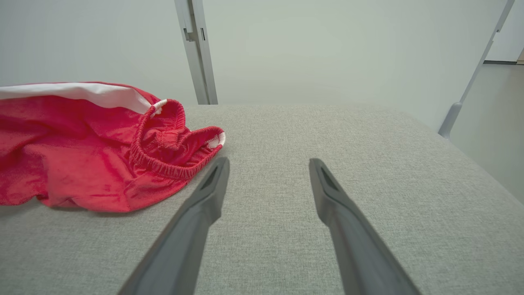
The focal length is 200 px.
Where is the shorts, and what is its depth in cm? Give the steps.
Location: (81, 155)
Opposite edges: (112, 83), (112, 212)
Apparent span = 212 - 83 = 129 px
True span: about 13.9 cm
Depth = focal length * true span / apparent span = 200 * 13.9 / 129 = 21.6 cm
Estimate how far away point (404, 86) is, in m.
0.738
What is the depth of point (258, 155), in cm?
28.7
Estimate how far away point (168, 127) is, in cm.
24.1
